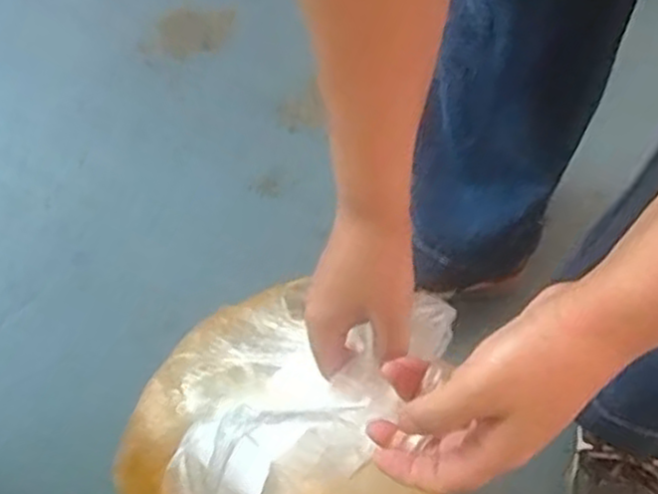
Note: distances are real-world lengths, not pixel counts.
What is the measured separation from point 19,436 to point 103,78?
2.137ft

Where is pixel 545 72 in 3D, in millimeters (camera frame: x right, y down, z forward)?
(173, -141, 649)

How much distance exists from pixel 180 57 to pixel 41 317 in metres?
0.504

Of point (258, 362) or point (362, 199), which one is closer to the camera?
point (362, 199)

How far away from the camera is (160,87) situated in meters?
1.160

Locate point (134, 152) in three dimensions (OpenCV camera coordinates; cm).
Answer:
(-28.7, -13.8, 107.5)

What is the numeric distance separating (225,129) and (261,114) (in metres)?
0.062

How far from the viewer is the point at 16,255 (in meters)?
0.958

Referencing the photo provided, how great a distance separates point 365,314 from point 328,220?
0.591m

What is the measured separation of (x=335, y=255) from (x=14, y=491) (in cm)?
51.9

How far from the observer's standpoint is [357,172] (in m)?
0.432

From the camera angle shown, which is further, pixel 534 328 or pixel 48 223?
pixel 48 223

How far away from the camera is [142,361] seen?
0.876 m

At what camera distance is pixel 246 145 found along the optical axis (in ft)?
3.640

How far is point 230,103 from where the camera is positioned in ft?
3.731

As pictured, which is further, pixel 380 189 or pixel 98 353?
pixel 98 353

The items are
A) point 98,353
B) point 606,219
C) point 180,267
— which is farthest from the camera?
point 180,267

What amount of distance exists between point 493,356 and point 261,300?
326 mm

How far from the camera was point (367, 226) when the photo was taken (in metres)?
0.452

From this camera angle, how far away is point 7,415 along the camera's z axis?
2.664 ft

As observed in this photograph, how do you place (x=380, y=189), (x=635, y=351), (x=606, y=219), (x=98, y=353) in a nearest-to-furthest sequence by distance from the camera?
(x=635, y=351)
(x=380, y=189)
(x=606, y=219)
(x=98, y=353)

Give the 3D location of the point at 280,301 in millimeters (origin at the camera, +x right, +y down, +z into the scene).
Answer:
(-44, 47, 638)

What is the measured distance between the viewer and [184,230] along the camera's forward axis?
1.010 meters
